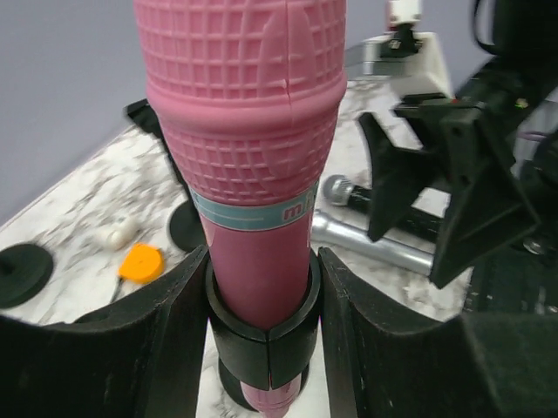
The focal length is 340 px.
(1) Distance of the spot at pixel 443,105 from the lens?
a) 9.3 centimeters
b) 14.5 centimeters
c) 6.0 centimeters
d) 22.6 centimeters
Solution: d
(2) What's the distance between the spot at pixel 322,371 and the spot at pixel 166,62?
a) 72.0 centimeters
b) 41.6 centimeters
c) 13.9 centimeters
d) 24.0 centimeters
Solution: b
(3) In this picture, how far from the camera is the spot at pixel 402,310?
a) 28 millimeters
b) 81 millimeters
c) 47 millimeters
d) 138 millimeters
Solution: b
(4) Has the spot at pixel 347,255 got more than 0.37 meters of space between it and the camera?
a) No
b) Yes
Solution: b
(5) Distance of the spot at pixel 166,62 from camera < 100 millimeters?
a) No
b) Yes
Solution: b
